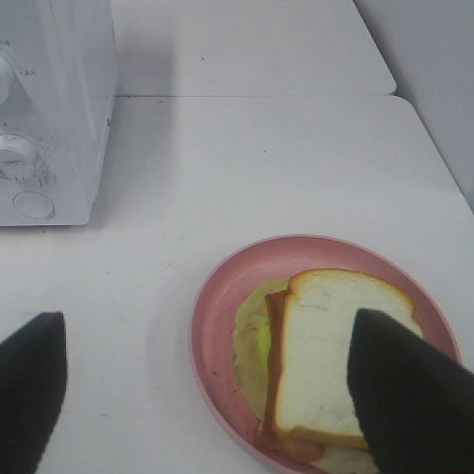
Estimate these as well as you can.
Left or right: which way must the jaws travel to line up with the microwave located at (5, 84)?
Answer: left
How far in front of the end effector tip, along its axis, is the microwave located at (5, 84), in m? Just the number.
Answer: 0.259
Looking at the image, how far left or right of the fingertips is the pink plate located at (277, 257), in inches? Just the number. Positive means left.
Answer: -2.8
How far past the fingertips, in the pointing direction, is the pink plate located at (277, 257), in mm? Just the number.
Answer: 311
